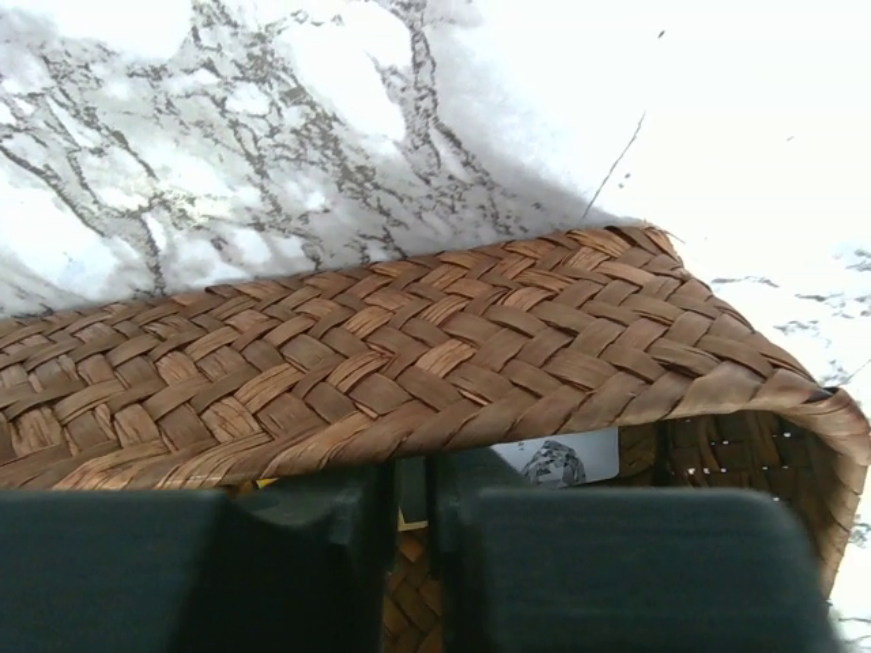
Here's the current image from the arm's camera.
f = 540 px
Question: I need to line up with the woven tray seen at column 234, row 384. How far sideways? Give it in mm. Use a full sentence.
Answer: The TCP must translate sideways to align with the woven tray seen at column 234, row 384, by 36 mm left.

